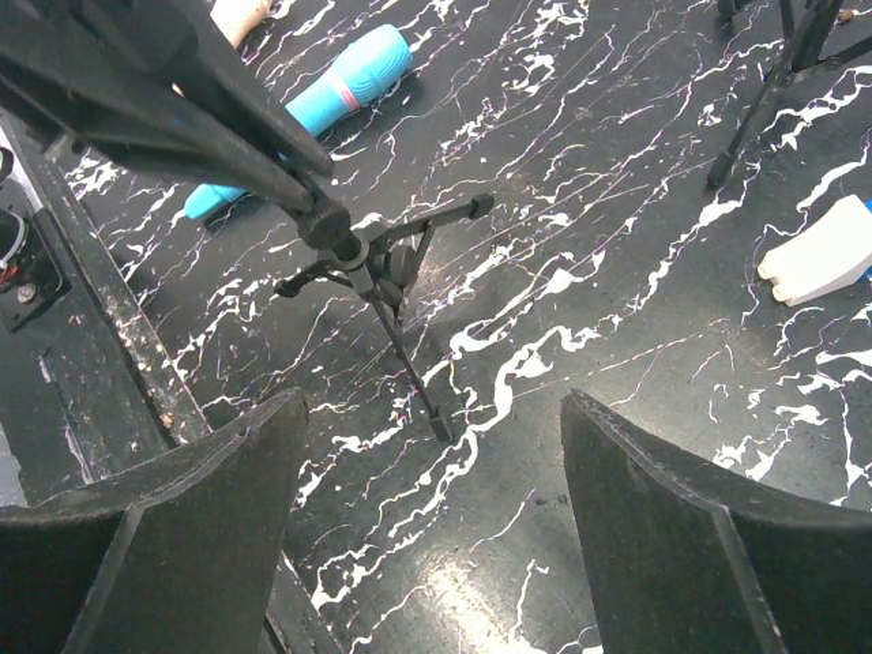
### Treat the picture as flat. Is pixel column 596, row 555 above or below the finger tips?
below

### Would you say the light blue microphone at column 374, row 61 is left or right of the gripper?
left

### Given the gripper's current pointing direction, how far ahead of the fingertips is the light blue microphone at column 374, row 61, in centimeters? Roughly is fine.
37

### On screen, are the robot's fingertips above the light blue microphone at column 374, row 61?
no

